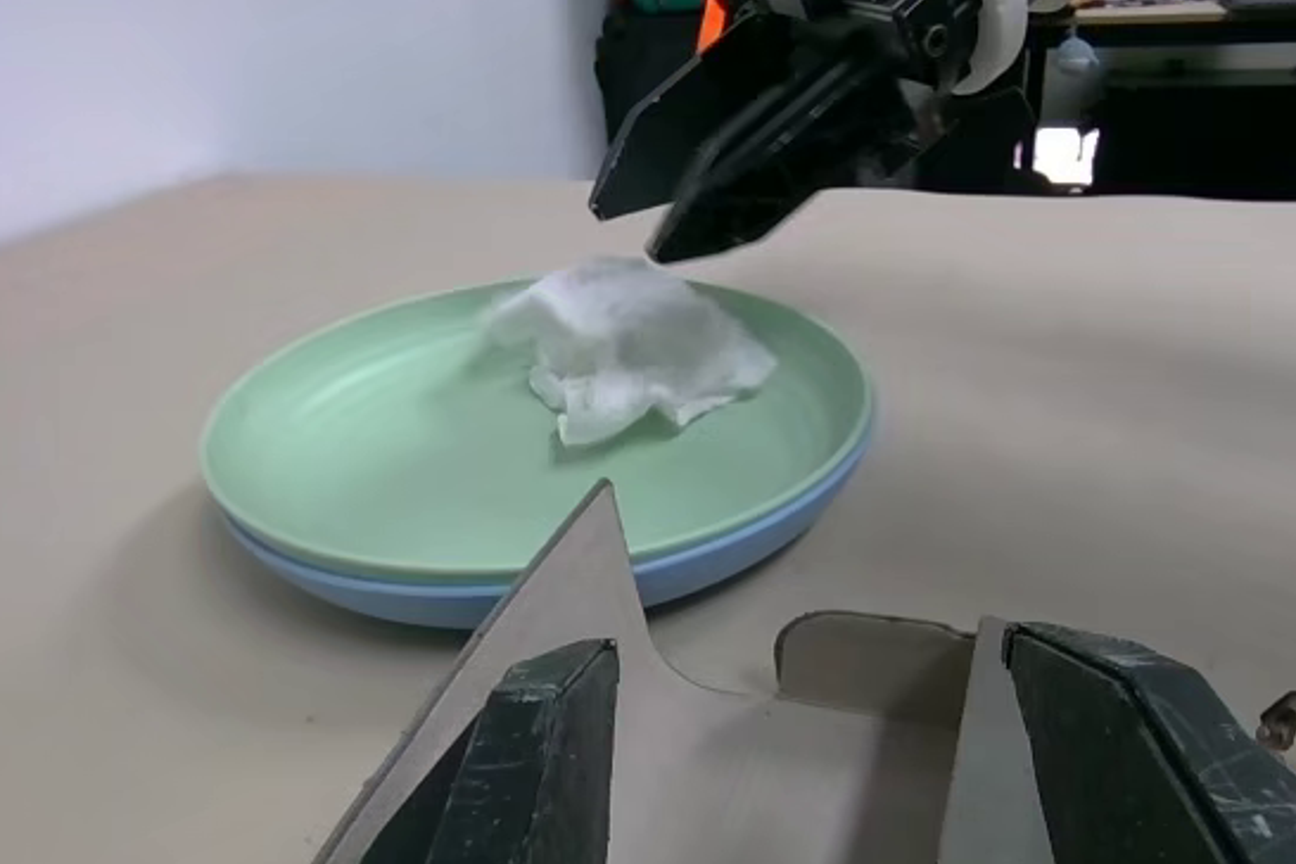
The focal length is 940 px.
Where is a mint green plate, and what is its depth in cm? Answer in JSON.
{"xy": [390, 449], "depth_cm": 30.0}
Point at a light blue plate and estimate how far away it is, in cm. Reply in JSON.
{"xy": [668, 577], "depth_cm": 21.9}
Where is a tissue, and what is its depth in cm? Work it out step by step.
Pixel: (627, 340)
Endpoints: (535, 393), (712, 301)
Apparent size = sqrt((712 - 535)^2 + (393 - 301)^2) = 199 px
Actual size: about 6.7 cm
Distance from the camera = focal length * actual size / apparent size = 940 * 6.7 / 199 = 31.6 cm
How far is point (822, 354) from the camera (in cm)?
29.5
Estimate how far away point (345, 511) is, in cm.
26.9
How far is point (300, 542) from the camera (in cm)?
21.6
